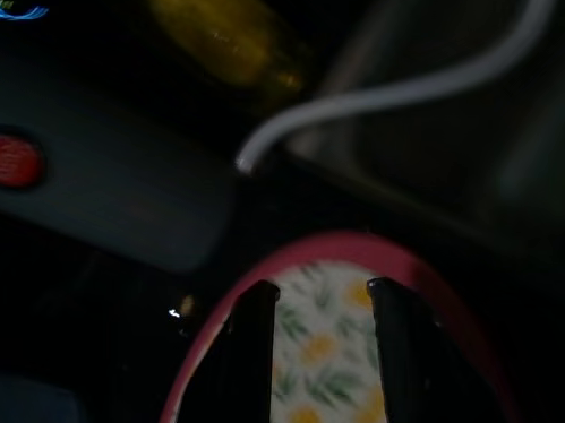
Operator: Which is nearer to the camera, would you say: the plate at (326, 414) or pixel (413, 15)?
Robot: The plate at (326, 414).
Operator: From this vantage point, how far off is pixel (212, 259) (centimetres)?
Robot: 35.7 cm.
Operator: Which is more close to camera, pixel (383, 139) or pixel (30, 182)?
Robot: Pixel (30, 182).
